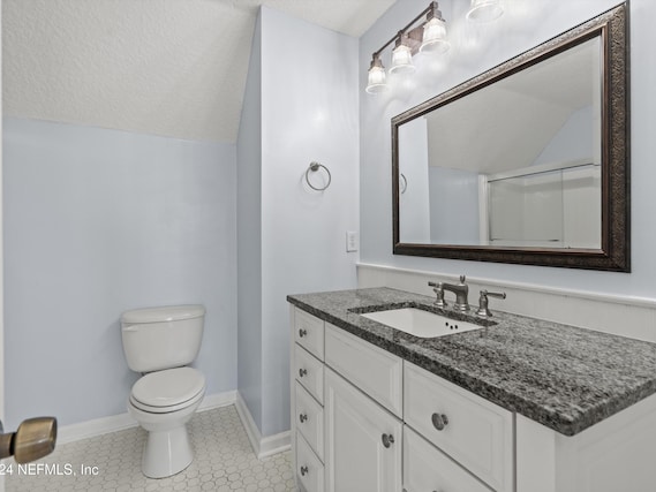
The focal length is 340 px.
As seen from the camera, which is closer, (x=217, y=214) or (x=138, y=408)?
(x=138, y=408)

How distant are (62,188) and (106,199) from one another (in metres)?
0.22

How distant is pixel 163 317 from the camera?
207cm

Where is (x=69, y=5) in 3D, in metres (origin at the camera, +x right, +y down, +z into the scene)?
(-1.23, -1.15, 1.69)

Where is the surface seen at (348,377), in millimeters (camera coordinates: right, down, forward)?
(72, 444, 1164)

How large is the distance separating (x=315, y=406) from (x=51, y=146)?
81.6 inches

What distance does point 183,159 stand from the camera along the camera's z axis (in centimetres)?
234

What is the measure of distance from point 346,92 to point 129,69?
4.02 ft

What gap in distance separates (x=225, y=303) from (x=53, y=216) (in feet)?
3.66

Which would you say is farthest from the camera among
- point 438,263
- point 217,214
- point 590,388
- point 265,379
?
point 217,214

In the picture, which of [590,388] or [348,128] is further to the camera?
[348,128]

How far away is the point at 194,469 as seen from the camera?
1.79 metres

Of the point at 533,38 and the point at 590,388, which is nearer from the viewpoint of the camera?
the point at 590,388

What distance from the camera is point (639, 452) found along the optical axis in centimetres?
71

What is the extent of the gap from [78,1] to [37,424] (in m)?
2.06

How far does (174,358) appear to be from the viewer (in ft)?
6.93

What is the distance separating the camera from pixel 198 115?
223 cm

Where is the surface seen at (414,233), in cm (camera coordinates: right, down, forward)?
(44, -6, 174)

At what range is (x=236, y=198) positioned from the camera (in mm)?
2461

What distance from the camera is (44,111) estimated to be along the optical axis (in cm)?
199

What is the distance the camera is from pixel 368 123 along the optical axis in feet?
6.79

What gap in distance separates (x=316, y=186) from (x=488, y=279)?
110 centimetres

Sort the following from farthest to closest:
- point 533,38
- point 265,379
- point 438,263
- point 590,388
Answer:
point 265,379
point 438,263
point 533,38
point 590,388
